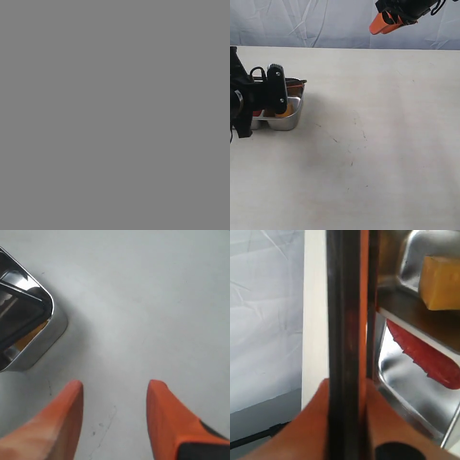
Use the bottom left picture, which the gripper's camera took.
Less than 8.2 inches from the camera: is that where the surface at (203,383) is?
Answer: no
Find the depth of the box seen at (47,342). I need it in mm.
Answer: 383 millimeters
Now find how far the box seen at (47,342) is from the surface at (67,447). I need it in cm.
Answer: 31.1 centimeters
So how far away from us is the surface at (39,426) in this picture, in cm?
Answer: 7.6 centimeters
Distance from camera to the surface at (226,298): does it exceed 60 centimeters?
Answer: no
